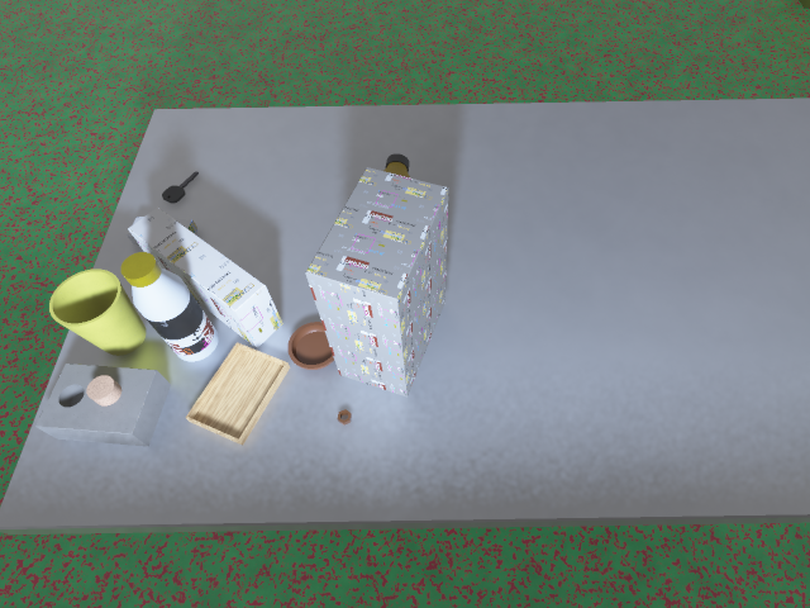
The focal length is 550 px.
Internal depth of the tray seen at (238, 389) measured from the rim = 0.4 inches
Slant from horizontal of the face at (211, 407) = 0°
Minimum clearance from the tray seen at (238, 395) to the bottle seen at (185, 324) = 1.0 inches
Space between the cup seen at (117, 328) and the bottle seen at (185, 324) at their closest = 1.0 inches
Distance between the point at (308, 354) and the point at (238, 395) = 3.2 inches
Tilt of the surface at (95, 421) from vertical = 90°
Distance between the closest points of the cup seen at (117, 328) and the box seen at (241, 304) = 1.8 inches
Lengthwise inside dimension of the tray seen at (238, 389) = 3.5 inches
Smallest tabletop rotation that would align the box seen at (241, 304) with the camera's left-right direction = 39°
